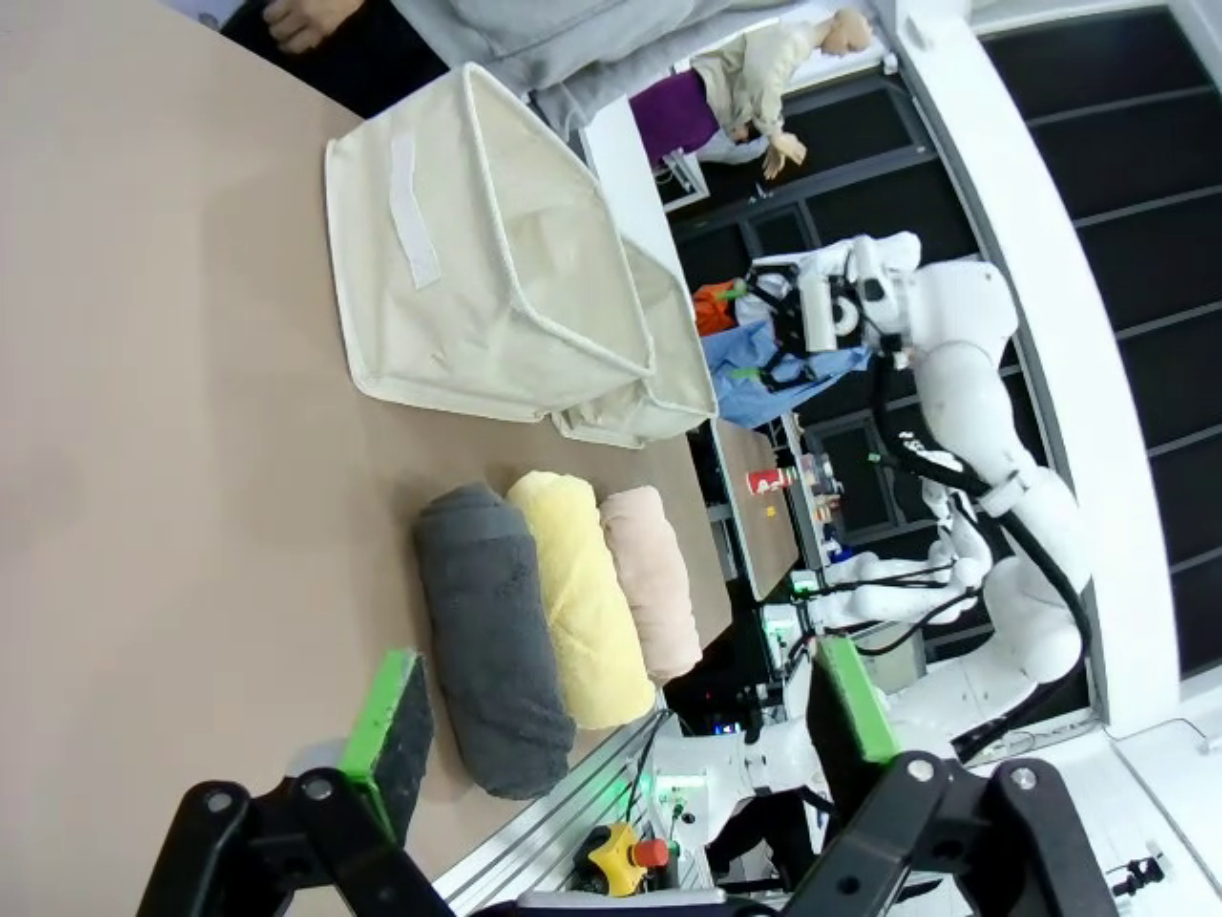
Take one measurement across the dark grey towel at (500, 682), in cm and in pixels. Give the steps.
Real size: about 20.9 cm
Edge pixels: (458, 487), (526, 797)
Size in the image = sqrt((526 - 458)^2 + (797 - 487)^2) = 317 px
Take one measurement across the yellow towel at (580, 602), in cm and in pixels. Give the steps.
Real size: about 22.1 cm
Edge pixels: (540, 472), (618, 725)
Size in the image = sqrt((618 - 540)^2 + (725 - 472)^2) = 265 px
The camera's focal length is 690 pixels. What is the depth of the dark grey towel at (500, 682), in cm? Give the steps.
Distance = focal length * real size / size in the image = 690 * 20.9 / 317 = 45.5 cm
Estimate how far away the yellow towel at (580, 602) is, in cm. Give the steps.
Distance = focal length * real size / size in the image = 690 * 22.1 / 265 = 57.5 cm
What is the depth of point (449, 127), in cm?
43.7
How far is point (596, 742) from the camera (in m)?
0.62
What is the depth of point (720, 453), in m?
2.08
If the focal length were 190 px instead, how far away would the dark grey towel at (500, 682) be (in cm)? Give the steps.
Distance = focal length * real size / size in the image = 190 * 20.9 / 317 = 12.5 cm
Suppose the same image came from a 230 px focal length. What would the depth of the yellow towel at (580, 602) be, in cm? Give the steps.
Distance = focal length * real size / size in the image = 230 * 22.1 / 265 = 19.2 cm
